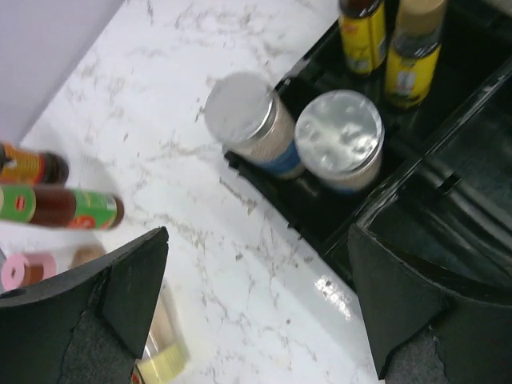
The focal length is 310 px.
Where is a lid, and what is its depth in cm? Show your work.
Location: (238, 106)
Endpoints: (239, 72), (239, 144)
Span in pixels = 144 - 72 = 72 px
True span ≈ 5.8 cm
Distance = focal length × true span / span in pixels = 310 × 5.8 / 72 = 25.0 cm
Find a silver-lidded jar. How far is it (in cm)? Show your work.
Location: (248, 119)
Endpoints: (235, 151), (282, 104)
Span in pixels = √((282 - 235)² + (151 - 104)²) = 66 px
True span ≈ 5.4 cm
Distance = focal length × true span / span in pixels = 310 × 5.4 / 66 = 25.4 cm
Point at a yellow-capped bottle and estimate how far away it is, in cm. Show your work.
Location: (414, 47)
Endpoints: (389, 46), (438, 57)
Span in pixels = √((438 - 389)² + (57 - 46)²) = 50 px
True span ≈ 4.1 cm
Distance = focal length × true span / span in pixels = 310 × 4.1 / 50 = 25.4 cm
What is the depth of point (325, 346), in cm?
34.3
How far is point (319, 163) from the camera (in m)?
0.213
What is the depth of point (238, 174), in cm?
40.1
